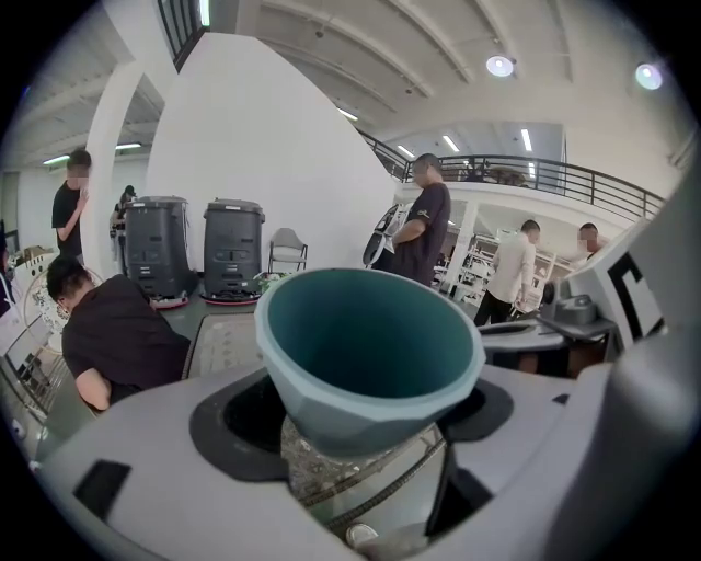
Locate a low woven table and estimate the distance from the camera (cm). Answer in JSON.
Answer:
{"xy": [222, 341], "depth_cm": 37.9}

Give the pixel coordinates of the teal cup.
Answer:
[366,350]

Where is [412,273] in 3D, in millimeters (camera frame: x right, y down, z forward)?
(380, -42, 1019)

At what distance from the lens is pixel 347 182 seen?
249.6 centimetres

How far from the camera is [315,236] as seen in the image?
2.535 m

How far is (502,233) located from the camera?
2872mm

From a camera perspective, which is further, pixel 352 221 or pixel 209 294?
pixel 352 221

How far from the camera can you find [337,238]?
2.779 m

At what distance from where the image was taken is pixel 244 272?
148.2 cm

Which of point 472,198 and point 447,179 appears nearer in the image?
point 472,198

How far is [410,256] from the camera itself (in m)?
1.008

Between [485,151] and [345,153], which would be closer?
[345,153]

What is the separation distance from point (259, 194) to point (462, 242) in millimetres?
4194

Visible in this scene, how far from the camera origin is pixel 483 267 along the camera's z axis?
331.4 centimetres

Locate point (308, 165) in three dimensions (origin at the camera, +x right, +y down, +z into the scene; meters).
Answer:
(-0.635, -1.637, 2.058)

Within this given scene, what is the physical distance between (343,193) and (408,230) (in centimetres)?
200.6

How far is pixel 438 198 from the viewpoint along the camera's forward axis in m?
0.885

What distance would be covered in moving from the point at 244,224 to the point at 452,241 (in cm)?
734.1

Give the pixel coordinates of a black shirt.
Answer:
(121, 341)

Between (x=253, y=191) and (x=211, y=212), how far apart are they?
2.844ft
